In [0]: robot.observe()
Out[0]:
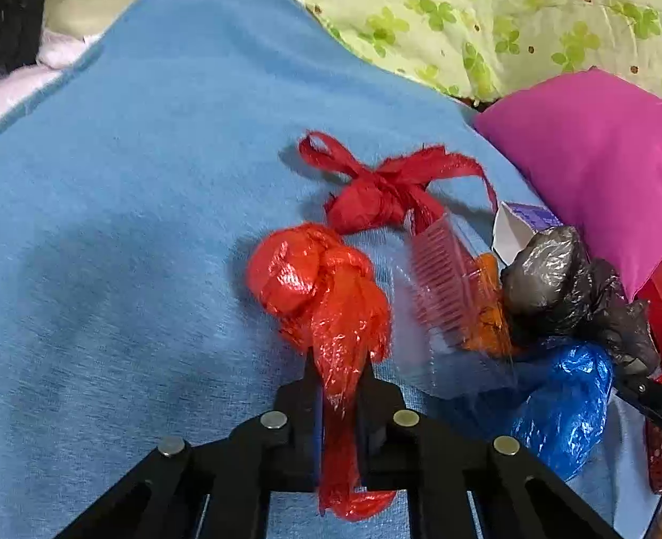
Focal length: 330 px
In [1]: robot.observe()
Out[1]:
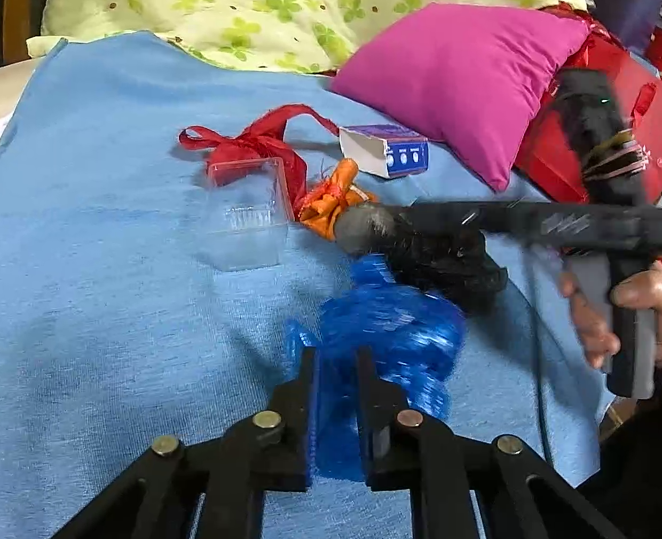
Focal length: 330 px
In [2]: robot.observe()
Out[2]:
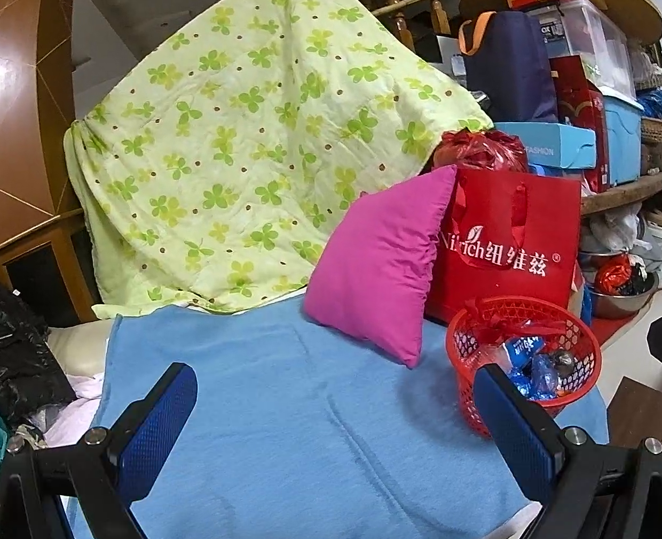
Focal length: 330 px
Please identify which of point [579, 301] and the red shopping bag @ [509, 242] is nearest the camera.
red shopping bag @ [509, 242]
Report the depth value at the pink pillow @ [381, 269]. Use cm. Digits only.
63.0
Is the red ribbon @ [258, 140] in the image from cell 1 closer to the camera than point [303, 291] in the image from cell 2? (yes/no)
yes
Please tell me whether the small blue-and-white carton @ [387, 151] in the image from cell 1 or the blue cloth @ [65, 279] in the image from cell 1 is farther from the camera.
small blue-and-white carton
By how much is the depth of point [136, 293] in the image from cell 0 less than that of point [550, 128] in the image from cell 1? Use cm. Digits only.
29.8
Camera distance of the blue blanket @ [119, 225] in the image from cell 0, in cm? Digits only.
15.5
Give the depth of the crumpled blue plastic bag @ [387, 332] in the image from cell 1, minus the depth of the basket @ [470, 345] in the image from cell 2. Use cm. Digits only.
-32.8
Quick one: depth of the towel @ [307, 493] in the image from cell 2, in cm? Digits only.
37.3
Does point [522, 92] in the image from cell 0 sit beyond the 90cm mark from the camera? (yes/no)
no
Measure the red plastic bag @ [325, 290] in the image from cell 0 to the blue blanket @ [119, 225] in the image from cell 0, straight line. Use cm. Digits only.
12.4
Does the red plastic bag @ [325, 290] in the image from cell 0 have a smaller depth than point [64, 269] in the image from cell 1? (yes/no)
yes
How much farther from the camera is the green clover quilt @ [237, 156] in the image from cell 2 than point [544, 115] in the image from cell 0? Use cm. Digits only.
78.3
